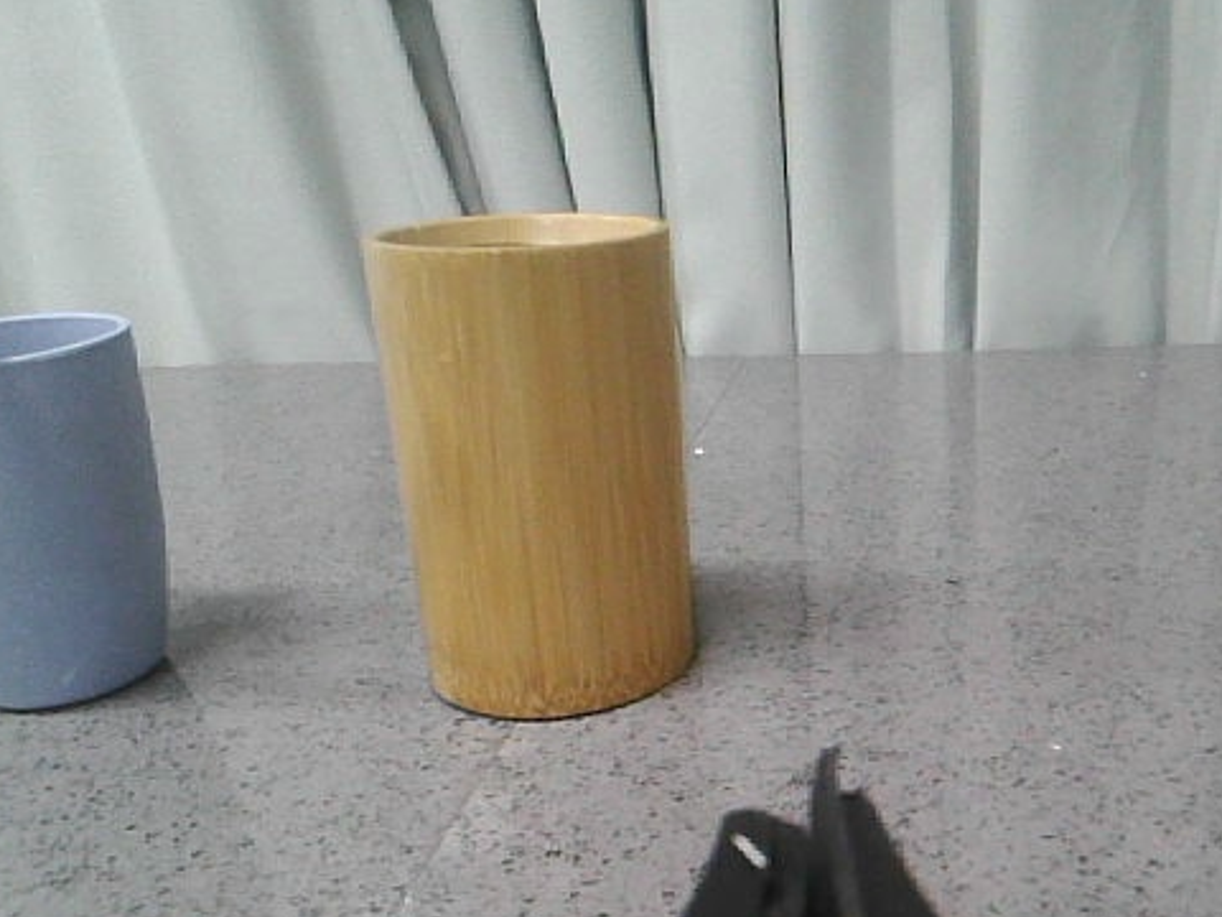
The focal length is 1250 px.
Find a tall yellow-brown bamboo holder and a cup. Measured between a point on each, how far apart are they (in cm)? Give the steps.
Tall yellow-brown bamboo holder: pixel (528, 342), depth ≈ 31.4 cm
Cup: pixel (70, 579), depth ≈ 36.0 cm
Gap across the image ≈ 15.1 cm
Depth gap = 36.0 − 31.4 = 4.6 cm
Total distance = √(gap across the image² + depth gap²) = √(15.1² + 4.6²) = 15.8 cm
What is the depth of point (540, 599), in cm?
34.0
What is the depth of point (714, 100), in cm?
71.9
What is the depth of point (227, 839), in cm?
30.7
